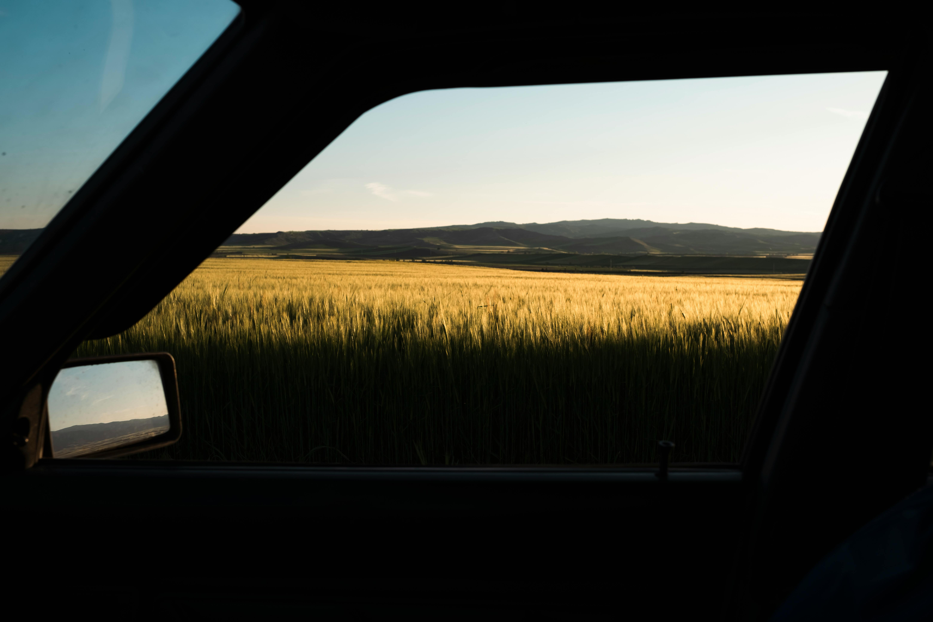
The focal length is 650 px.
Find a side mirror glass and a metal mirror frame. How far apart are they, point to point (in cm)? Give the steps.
Side mirror glass: at (114, 406), depth: about 72.1 cm
Metal mirror frame: at (169, 402), depth: about 74.4 cm
Gap across the image: about 5.0 cm
Depth gap = 74.4 - 72.1 = 2.3 cm
Distance = sqrt(gap across the image^2 + depth gap^2) = sqrt(5.0^2 + 2.3^2) = 5.5 cm
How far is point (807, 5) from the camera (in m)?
0.597
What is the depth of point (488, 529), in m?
0.697
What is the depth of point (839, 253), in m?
0.660
